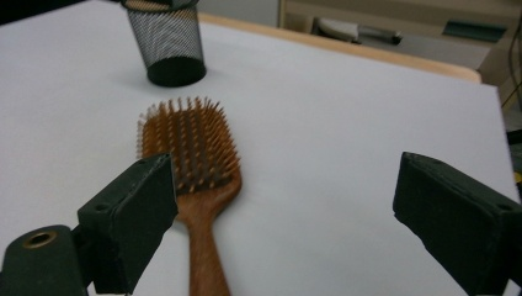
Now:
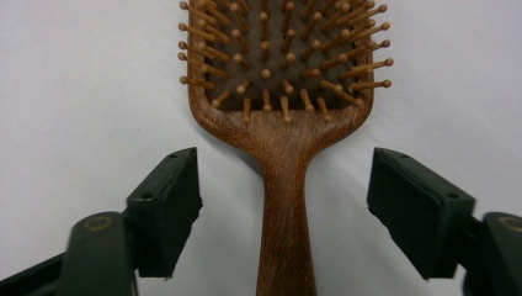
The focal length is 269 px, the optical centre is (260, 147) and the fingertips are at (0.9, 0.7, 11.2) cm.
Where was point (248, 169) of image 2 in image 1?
[178, 234]
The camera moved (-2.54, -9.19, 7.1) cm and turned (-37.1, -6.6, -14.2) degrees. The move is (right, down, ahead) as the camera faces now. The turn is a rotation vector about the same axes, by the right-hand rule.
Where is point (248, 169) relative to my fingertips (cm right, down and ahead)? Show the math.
In image 1: (178, 234)
Lens distortion: small
With the camera's turn undone = (178, 234) rotated by (37.1, 6.6, 14.2) degrees = (213, 36)
Parallax in y = 36 - 169 = -133 px
Pixels from centre = 36 - 147 = -111 px
Depth = (focal length × move down - pixels from centre × move ahead) / parallax = (269 × (-9.19) - (-111) × 7.1) / (-133) = (-2472.11 - (-788.1)) / (-133) = -1684.01 / (-133) = 12.7 cm
Right of the camera = (x - centre x) × depth / focal length = (248 - 260) × 12.7 / 269 = -0.6 cm
Down from the camera = (y - centre y) × depth / focal length = (169 - 147) × 12.7 / 269 = 1.0 cm
From the fingertips = (right, down, depth) - fingertips = (-0.6, 1.0, 12.7) - (0.9, 0.7, 11.2) = (-1.5, 0.3, 1.5) cm
Is that point where the fingertips would close? maybe
